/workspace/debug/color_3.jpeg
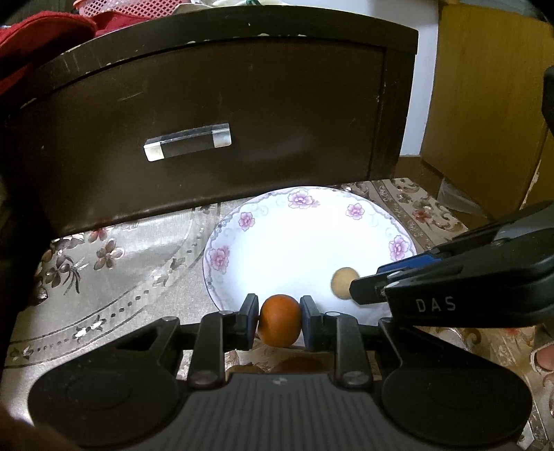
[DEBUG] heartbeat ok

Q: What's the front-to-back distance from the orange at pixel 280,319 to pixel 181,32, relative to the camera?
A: Roughly 3.4 cm.
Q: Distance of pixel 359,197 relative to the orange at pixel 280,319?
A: They're about 17.2 cm apart.
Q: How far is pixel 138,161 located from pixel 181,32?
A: Somewhere around 14.4 cm.
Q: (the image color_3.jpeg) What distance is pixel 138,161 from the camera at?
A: 24.1 cm or so.
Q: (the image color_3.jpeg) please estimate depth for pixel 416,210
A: I'd estimate 29.1 cm.
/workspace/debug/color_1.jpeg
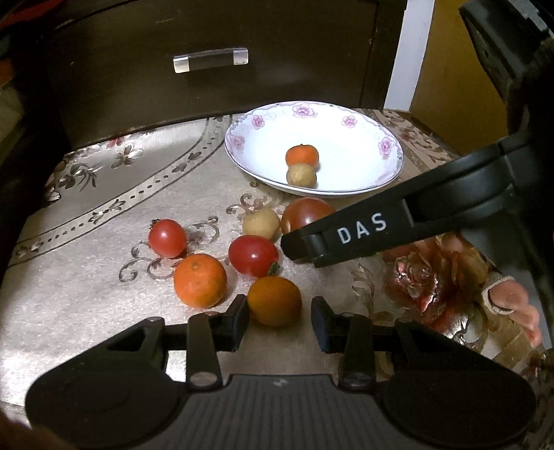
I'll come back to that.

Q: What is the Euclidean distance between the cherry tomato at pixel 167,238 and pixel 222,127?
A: Estimated: 19.3 cm.
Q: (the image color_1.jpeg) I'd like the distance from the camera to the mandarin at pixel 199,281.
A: It's 14.7 cm away.
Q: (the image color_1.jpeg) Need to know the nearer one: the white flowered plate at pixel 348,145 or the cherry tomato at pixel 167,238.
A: Looks like the cherry tomato.
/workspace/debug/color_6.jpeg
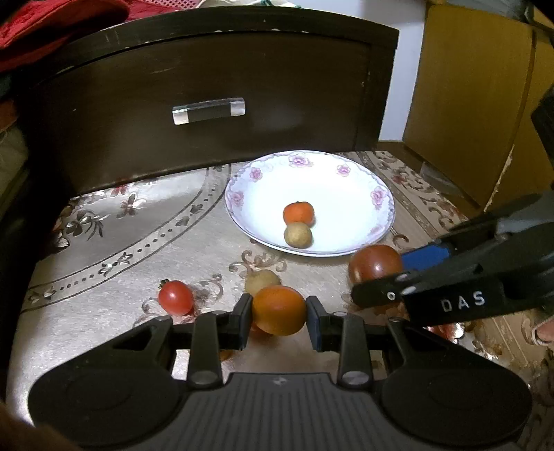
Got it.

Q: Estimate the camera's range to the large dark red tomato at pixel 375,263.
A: The large dark red tomato at pixel 375,263 sits about 16.3 cm away.
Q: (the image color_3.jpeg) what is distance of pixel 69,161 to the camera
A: About 20.9 cm from the camera.
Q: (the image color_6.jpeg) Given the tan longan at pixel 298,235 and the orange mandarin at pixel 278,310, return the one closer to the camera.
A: Should be the orange mandarin.
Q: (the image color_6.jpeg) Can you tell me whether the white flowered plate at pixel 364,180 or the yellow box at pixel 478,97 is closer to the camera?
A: The white flowered plate is closest.
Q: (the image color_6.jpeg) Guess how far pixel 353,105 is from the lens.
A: 33.4 cm from the camera.
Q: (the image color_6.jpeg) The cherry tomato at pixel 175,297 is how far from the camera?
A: Roughly 18.5 cm.
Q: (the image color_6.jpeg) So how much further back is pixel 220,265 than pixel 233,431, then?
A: Close to 19.6 cm.
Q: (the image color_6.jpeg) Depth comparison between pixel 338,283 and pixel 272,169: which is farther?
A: Pixel 272,169 is the farther one.
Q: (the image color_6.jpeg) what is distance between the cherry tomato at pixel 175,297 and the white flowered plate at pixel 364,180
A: Close to 24.4 cm.
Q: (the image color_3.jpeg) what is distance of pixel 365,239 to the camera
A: Somewhere near 24.3 cm.
